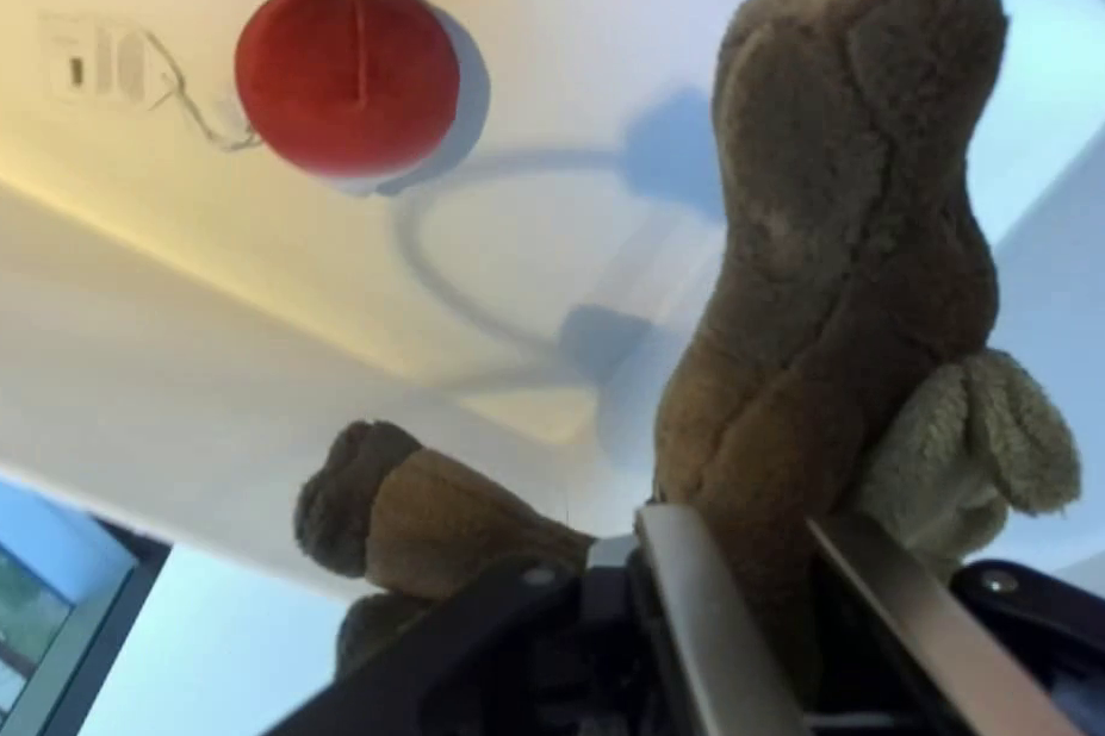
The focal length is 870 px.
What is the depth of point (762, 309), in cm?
12.9
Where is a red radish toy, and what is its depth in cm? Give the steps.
Pixel: (346, 52)
Edges: (236, 73), (459, 73)
Size in the image = 459 - 236 = 223 px
Real size ≈ 7.9 cm
Depth = focal length × real size / size in the image = 870 × 7.9 / 223 = 30.8 cm
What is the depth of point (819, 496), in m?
0.129
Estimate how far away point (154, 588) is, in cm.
166.8
